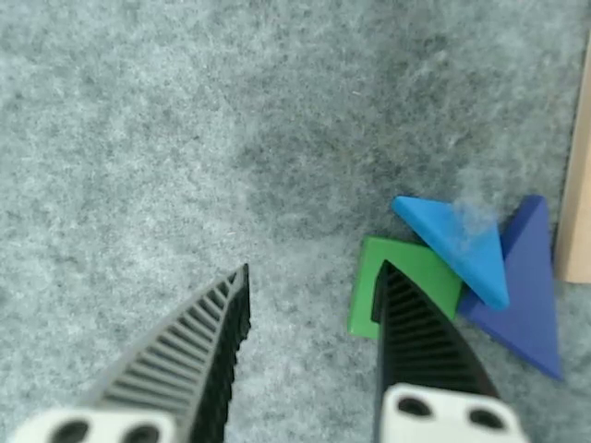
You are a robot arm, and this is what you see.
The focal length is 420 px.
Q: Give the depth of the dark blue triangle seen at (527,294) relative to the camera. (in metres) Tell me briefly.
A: 0.137 m or so.
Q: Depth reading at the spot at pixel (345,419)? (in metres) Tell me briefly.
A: I'd estimate 0.157 m.
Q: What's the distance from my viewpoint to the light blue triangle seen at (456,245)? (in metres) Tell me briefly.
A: About 0.131 m.
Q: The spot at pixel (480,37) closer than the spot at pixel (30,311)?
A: Yes.
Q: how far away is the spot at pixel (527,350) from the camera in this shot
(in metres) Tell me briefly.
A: 0.141 m, roughly.
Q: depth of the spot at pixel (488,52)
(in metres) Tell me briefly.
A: Approximately 0.134 m.
